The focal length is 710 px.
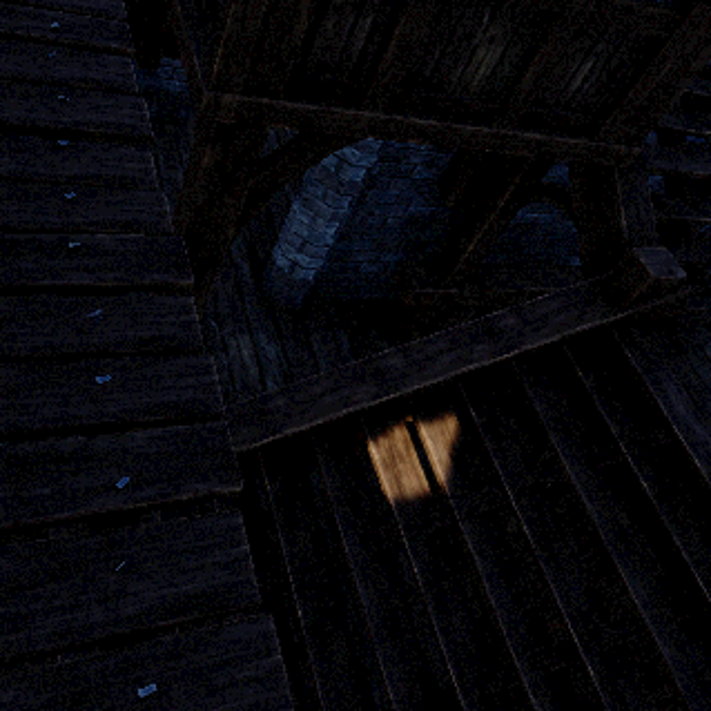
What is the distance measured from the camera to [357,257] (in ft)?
26.6

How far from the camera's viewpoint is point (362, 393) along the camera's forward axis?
17.0 feet

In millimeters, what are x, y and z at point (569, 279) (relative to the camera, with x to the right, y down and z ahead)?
(2671, -992, 8830)

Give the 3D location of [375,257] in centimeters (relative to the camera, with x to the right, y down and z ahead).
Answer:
(23, -118, 821)

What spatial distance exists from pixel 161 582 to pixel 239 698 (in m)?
0.35

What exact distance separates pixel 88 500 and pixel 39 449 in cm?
21

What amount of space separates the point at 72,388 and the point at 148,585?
632 millimetres

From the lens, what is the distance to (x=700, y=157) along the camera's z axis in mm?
6481

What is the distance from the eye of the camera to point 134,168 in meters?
2.82

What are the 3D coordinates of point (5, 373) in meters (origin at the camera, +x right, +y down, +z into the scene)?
(-1.03, 0.04, 2.13)

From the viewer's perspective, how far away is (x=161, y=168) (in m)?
8.95

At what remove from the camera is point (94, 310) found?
2.37 meters

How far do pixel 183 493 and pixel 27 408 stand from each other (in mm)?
513

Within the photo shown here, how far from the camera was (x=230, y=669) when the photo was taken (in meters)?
1.92

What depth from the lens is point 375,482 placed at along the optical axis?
745cm

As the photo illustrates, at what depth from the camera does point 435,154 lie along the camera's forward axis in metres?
7.06
